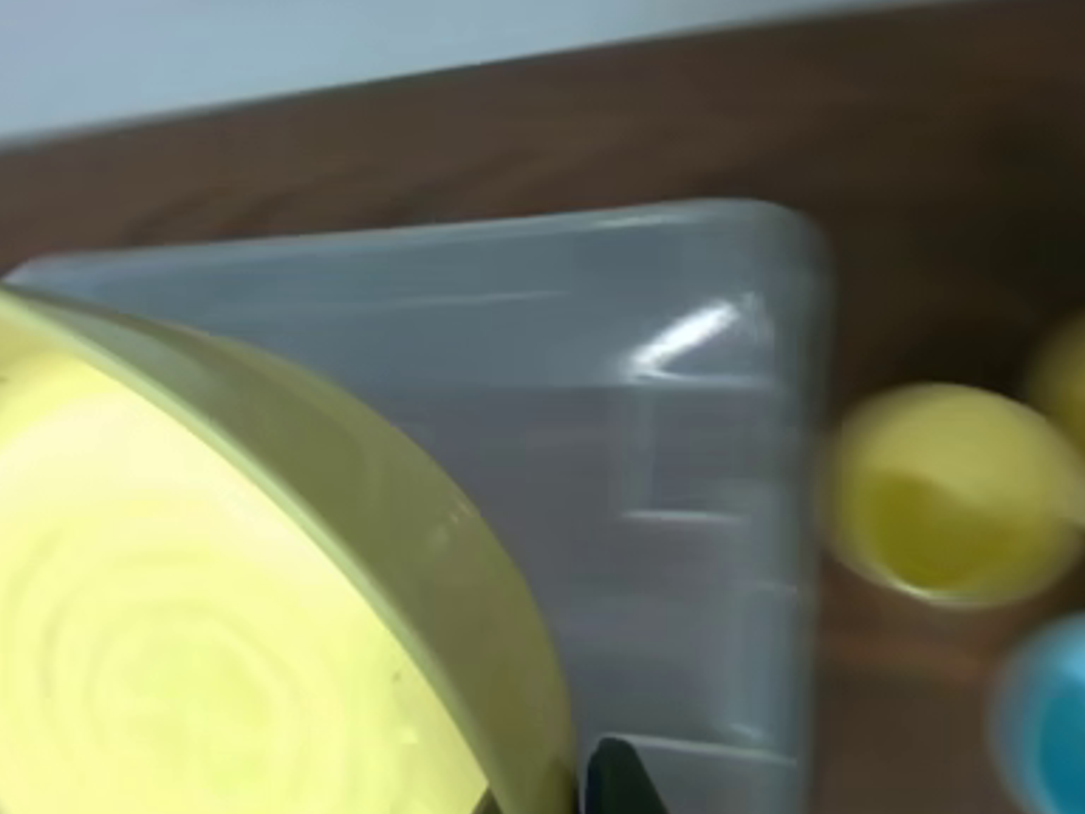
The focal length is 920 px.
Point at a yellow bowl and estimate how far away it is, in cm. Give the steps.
Pixel: (950, 473)
Opposite edges: (955, 385), (955, 603)
Size in the image = 603 - 385 = 218 px
Actual size ≈ 7.9 cm
Depth = focal length * actual size / size in the image = 920 * 7.9 / 218 = 33.3 cm
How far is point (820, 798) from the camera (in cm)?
38.4
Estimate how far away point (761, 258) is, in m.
0.36
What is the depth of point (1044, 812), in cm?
28.9
